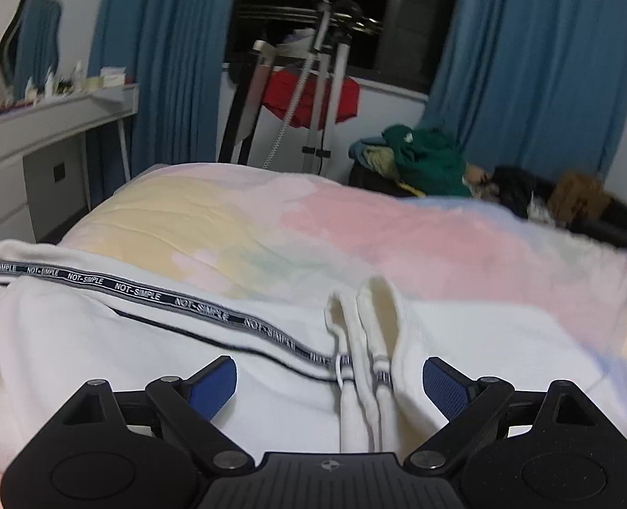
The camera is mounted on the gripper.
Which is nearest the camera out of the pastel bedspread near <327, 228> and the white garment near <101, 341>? The white garment
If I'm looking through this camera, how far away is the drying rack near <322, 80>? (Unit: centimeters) 118 cm
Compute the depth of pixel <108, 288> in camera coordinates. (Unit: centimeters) 23 cm
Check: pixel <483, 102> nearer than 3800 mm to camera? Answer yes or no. Yes
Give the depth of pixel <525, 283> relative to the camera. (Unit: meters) 0.48 m
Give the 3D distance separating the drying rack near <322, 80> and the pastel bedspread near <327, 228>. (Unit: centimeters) 93 cm
